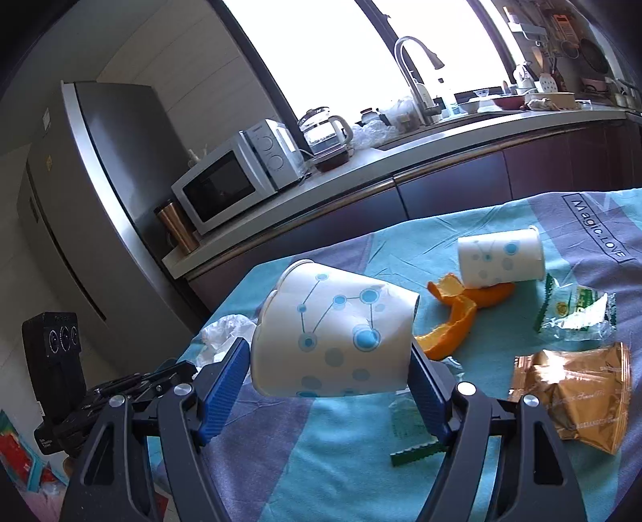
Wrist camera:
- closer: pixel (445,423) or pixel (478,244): pixel (445,423)
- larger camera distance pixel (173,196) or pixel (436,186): pixel (173,196)
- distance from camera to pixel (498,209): 27.0cm
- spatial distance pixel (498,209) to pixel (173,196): 106.1cm
